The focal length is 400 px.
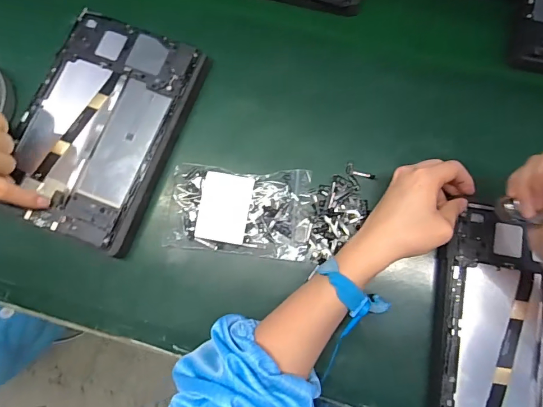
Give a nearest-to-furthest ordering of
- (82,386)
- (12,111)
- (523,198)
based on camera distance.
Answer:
(523,198), (12,111), (82,386)

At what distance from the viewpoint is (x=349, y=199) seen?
1.414 feet

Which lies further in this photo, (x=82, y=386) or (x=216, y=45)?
(x=82, y=386)

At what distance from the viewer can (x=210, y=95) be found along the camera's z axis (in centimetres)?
46.9

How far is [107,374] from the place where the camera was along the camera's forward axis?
1.14 metres

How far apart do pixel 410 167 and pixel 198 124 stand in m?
0.24

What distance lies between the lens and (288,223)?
42.9 cm

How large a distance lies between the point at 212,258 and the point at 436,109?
304 mm

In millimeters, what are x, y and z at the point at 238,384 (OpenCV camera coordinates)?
(-26, 145, 334)

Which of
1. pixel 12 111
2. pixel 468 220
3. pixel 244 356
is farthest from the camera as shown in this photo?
pixel 12 111

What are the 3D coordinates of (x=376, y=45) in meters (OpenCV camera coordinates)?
(0.135, -0.203, 0.493)

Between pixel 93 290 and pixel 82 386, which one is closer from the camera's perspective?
pixel 93 290

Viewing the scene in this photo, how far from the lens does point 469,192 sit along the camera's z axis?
390 millimetres

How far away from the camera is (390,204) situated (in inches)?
14.31

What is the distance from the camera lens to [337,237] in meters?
0.42

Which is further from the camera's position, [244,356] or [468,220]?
[468,220]

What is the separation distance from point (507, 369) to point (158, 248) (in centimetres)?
36.2

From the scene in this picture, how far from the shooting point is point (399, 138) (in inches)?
17.88

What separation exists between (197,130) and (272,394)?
11.13 inches

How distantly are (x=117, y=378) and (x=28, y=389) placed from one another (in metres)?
0.23

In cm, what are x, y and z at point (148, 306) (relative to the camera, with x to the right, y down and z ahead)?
(-12.5, 10.6, 43.1)

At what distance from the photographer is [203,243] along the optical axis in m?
0.43

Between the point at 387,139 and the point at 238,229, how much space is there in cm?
20.1
